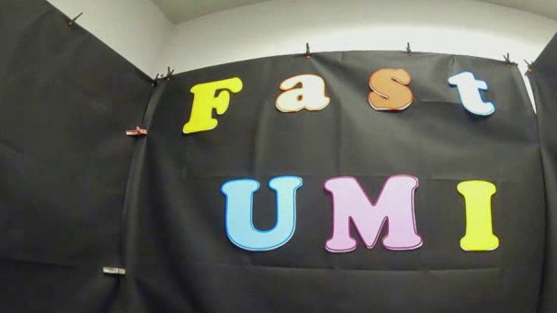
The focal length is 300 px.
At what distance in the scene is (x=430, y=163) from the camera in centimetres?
110.2

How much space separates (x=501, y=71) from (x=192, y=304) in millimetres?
2088

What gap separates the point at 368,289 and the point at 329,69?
4.063 feet

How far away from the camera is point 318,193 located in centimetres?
111.2

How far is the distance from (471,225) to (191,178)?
114.5 centimetres

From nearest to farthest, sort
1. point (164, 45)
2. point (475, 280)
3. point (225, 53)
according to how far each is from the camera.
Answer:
1. point (475, 280)
2. point (225, 53)
3. point (164, 45)

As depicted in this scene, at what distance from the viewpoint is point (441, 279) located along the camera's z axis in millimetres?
843

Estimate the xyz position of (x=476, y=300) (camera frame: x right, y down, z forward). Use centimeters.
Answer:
(69.2, 55.9, 77.3)

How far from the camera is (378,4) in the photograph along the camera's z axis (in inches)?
83.47

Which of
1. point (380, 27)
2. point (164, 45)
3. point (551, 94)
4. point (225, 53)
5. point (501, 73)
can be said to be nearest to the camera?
point (551, 94)

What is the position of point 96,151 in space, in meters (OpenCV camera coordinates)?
(-0.808, -0.077, 1.171)

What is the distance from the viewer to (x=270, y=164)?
1.226 m

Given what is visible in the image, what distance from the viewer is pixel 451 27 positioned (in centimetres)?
175.8

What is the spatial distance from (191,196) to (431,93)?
4.037 ft

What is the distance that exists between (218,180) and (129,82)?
0.938 metres

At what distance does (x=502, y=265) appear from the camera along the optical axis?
32.01 inches

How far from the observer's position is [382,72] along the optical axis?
1.463 metres

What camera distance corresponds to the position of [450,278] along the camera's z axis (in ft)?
2.746

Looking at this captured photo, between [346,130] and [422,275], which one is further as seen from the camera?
[346,130]

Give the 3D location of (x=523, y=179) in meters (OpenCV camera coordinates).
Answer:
(1.019, 0.049, 0.971)

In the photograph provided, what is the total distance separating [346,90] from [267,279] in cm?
104.0

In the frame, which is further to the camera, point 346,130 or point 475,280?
point 346,130

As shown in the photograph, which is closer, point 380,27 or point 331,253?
point 331,253
